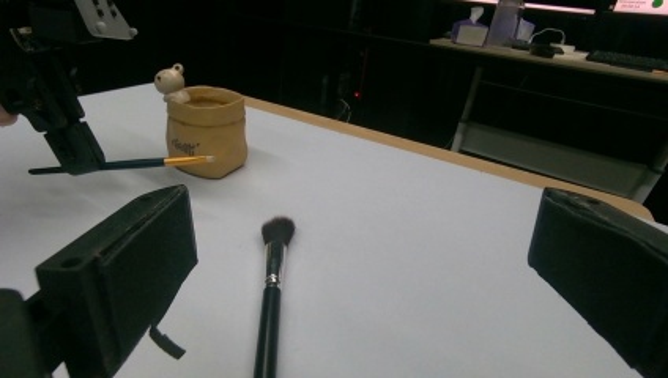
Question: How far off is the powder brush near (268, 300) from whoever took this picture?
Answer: 21.0 centimetres

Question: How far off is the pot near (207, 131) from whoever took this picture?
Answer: 32.9 centimetres

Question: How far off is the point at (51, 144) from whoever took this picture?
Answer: 26.5 centimetres

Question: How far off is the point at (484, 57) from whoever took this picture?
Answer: 102.1 centimetres

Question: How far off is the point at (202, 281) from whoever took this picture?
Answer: 23.4 centimetres

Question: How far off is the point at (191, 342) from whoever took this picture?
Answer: 19.3 centimetres

